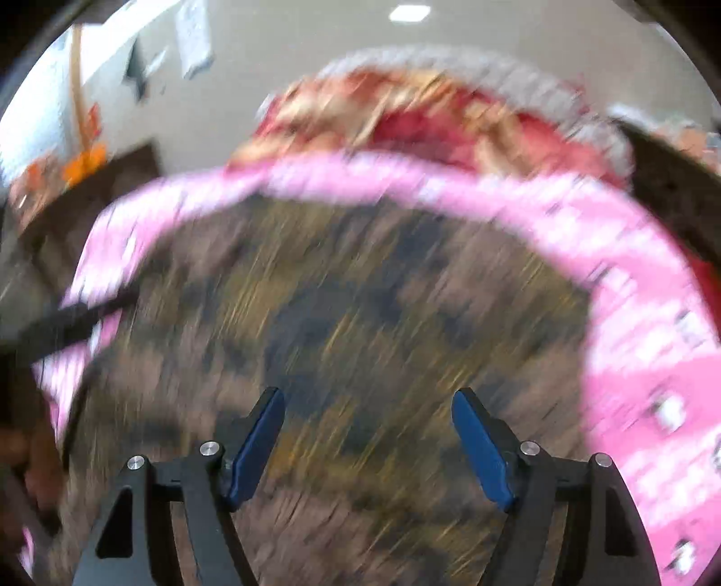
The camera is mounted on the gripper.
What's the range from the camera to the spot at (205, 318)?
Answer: about 19.6 cm
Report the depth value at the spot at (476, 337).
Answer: about 16.2 cm
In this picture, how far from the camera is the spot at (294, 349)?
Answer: about 17.4 cm
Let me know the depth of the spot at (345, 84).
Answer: about 50.7 cm
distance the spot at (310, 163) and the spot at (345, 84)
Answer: about 37.0 cm
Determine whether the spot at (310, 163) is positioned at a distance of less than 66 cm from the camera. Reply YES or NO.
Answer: YES
